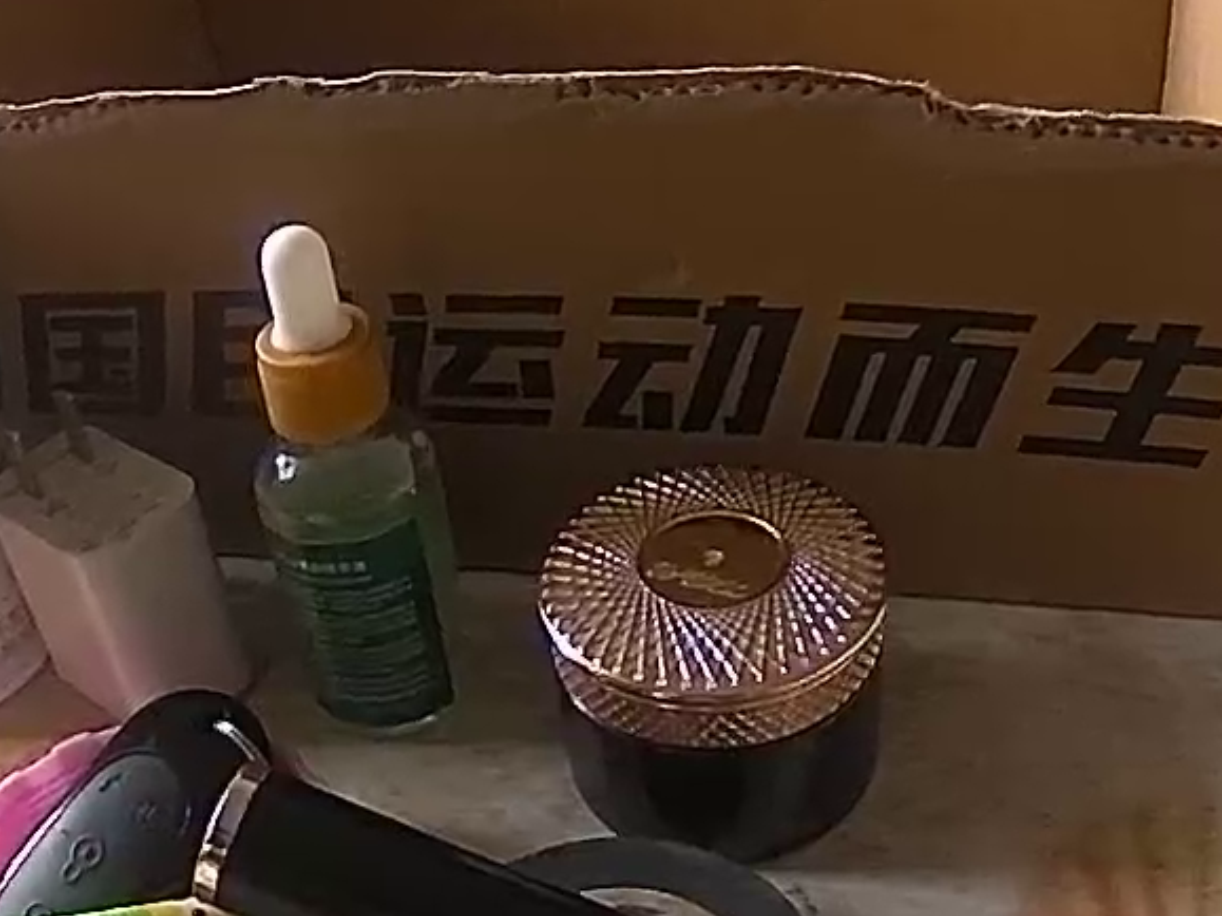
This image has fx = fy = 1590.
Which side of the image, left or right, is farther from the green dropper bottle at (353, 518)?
right
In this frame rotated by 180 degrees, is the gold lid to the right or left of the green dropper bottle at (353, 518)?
left
